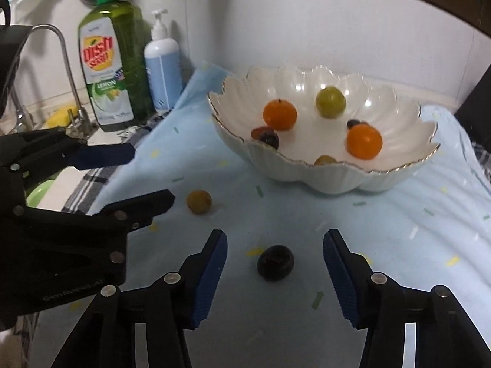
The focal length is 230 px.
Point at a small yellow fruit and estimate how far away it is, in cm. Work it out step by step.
Position in the image: (198, 201)
Opposite edges: (193, 190), (205, 212)
Size in the image = sqrt((205 - 193)^2 + (212 - 190)^2) = 25 px
True size: about 2.3 cm
Depth = focal length * true size / size in the image = 230 * 2.3 / 25 = 21.2 cm
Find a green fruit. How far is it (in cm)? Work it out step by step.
Position in the image: (330, 102)
Opposite edges: (323, 88), (337, 116)
Size in the image = sqrt((337 - 323)^2 + (116 - 88)^2) = 31 px
True size: about 4.8 cm
Depth = focal length * true size / size in the image = 230 * 4.8 / 31 = 35.6 cm
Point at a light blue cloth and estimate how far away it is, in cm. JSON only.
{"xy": [266, 341], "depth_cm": 12.4}
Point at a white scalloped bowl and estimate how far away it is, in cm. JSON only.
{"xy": [408, 145], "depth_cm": 25.2}
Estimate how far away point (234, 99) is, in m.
0.302
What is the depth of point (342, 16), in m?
0.317
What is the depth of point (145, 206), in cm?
12.1
